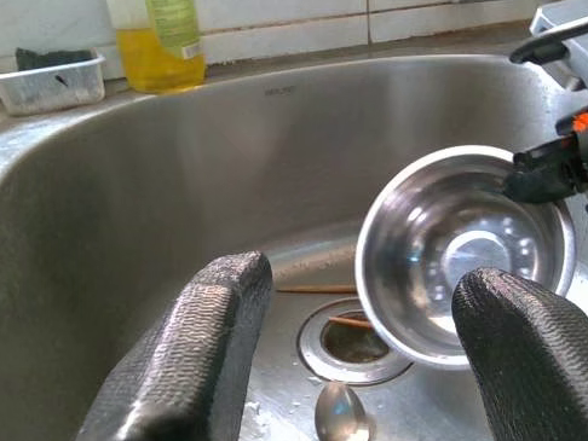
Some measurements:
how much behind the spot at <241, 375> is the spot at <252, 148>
38.8 cm.
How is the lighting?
The scene is lit well enough to see clearly, with bright reflections on the metal.
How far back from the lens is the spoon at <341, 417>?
32.8 cm.
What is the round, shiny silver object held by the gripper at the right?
a metal bowl
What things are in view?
sink, drain, bowl, spoon, chopsticks, bottle of yellow liquid, plastic tub, gripper fingers
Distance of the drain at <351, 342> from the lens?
42.1 cm.
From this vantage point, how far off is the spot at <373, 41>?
52.0 cm.
